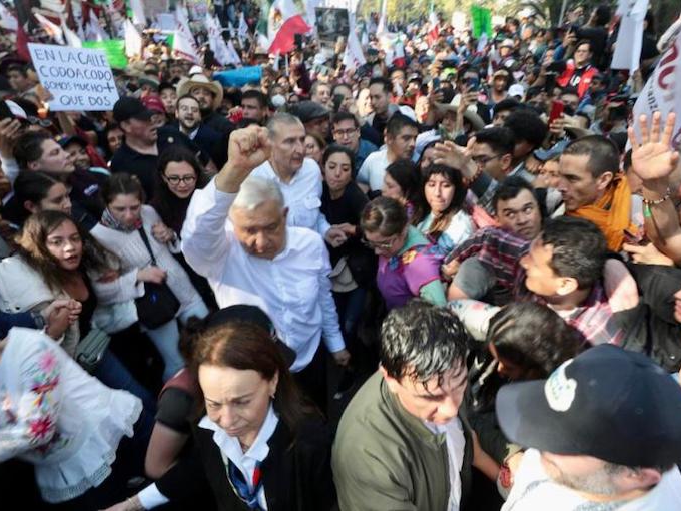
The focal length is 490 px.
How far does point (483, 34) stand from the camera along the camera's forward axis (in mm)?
19641

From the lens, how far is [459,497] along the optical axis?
1.70m

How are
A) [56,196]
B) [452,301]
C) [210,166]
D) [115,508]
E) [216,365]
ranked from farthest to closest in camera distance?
1. [210,166]
2. [56,196]
3. [452,301]
4. [115,508]
5. [216,365]

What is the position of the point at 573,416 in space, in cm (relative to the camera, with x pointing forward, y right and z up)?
(111, 52, -36)

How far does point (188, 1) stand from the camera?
22.0 meters

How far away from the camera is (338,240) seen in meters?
3.39

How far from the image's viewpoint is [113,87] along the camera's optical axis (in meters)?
5.00

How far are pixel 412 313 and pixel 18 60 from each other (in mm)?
8099

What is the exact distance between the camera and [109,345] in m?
2.86

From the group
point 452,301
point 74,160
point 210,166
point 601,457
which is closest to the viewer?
point 601,457

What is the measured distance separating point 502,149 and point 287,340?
2.22 m

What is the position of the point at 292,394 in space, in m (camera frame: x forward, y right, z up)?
(1.76, -0.17, -0.50)

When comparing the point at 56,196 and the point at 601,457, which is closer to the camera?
the point at 601,457

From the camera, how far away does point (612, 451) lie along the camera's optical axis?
1041mm

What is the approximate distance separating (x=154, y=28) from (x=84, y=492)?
57.1 feet

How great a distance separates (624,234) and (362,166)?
8.09 ft

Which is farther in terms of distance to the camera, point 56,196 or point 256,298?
point 56,196

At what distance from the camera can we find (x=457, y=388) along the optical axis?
150cm

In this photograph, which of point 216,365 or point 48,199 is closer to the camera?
point 216,365

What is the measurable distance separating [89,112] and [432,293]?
5.86 metres

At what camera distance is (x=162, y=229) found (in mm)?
3034

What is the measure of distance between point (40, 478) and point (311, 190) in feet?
7.67

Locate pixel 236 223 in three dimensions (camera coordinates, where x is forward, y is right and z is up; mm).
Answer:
(2275, -480, 146)
